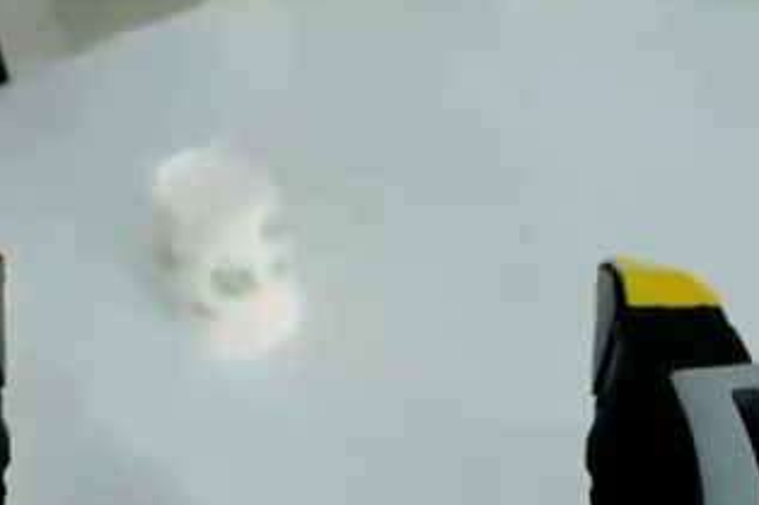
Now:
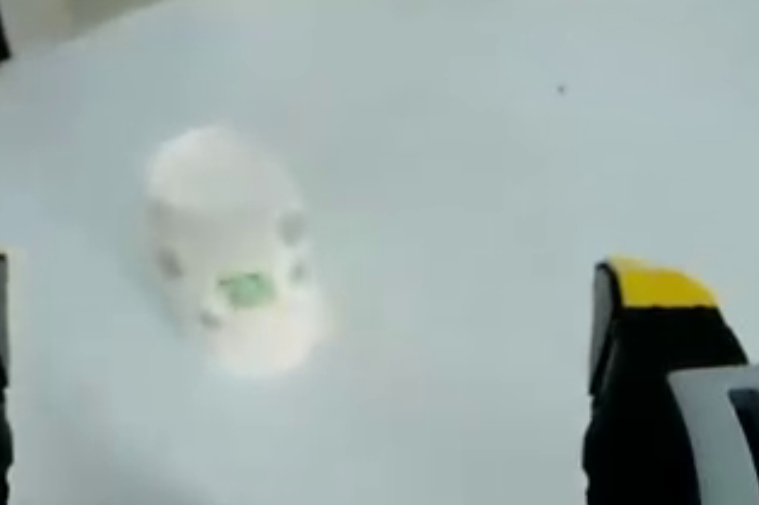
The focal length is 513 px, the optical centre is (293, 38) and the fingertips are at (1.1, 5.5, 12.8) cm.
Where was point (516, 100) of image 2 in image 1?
[486, 120]
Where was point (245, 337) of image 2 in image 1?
[240, 342]
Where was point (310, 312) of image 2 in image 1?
[301, 319]
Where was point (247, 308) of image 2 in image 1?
[243, 317]
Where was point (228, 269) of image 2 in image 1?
[224, 278]
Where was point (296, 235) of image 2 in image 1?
[285, 246]
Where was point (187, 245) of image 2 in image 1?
[185, 255]
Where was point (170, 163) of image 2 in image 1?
[168, 180]
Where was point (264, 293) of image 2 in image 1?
[259, 303]
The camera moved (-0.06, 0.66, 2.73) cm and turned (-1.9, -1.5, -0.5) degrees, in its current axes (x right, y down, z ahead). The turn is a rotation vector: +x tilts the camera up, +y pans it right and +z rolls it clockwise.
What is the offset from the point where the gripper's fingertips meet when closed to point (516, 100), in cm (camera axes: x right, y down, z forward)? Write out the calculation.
Same point in image 1: (486, 120)
Lens distortion: too large to triangulate
Estimated depth ≈ 34.3 cm
Right of the camera ≈ 16.0 cm
Down from the camera ≈ 4.4 cm
Offset = (right, down, depth) - fingertips = (16.0, 4.4, 34.3) - (1.1, 5.5, 12.8) = (14.9, -1.1, 21.5) cm
Between the fingers? no
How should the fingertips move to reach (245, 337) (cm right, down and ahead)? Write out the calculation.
Same point in image 1: (240, 342)
Lens distortion: too large to triangulate
Estimated depth ≈ 16.9 cm
Right of the camera ≈ -1.8 cm
Down from the camera ≈ 11.2 cm
Offset = (right, down, depth) - fingertips = (-1.8, 11.2, 16.9) - (1.1, 5.5, 12.8) = (-2.9, 5.7, 4.1) cm
Between the fingers? no
